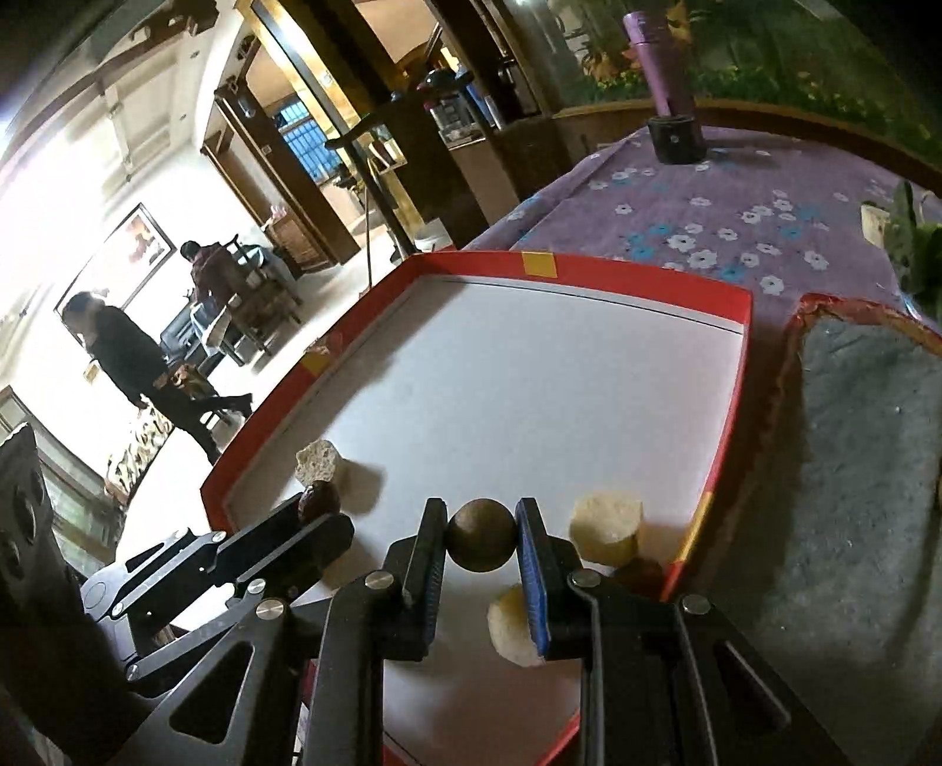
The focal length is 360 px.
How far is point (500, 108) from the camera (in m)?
1.086
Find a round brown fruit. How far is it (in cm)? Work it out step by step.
Position in the image: (481, 535)
Edge pixels: (481, 498), (481, 573)
Size in the image = 573 − 498 = 75 px
True size ≈ 2.4 cm
Depth = focal length × true size / size in the image = 360 × 2.4 / 75 = 11.5 cm
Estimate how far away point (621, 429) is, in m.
0.150
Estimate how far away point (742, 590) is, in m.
0.089
